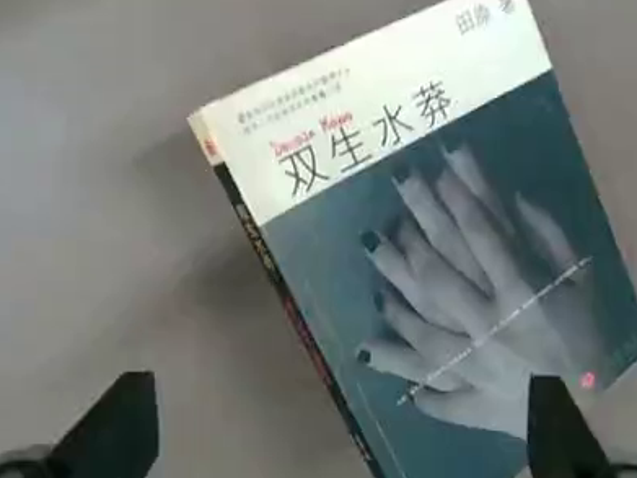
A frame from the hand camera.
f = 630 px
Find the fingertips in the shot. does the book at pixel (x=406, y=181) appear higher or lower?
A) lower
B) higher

B

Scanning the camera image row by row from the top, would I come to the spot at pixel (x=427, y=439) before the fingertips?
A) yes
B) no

B

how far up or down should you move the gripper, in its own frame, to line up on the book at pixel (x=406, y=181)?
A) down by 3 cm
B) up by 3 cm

B

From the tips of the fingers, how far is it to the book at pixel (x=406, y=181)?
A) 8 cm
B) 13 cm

B

